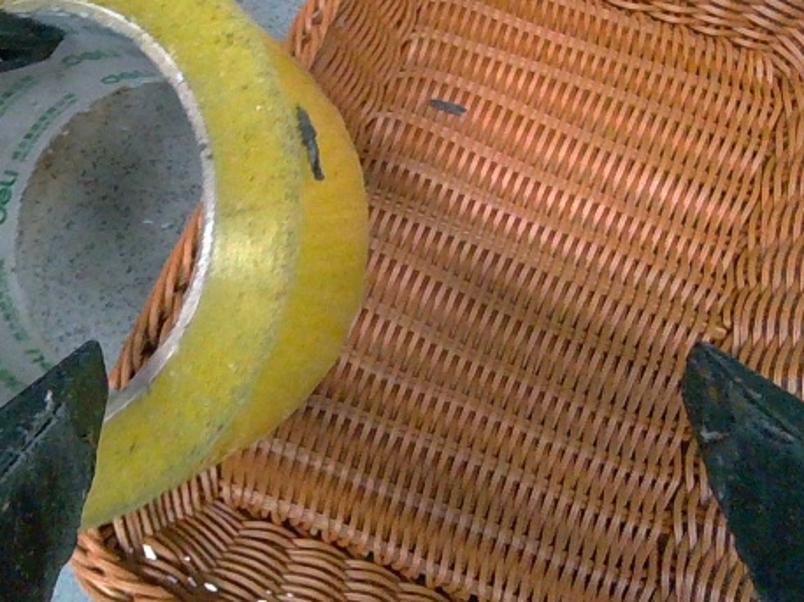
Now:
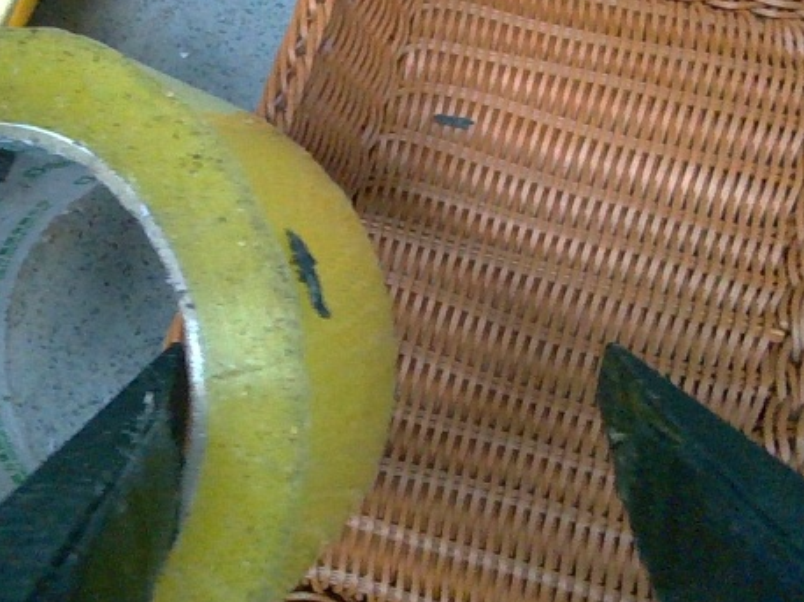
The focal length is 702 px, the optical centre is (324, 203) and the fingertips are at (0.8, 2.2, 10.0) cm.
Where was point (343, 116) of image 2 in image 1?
[346, 89]
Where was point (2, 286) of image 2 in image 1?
[22, 169]
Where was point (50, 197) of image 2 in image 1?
[77, 91]
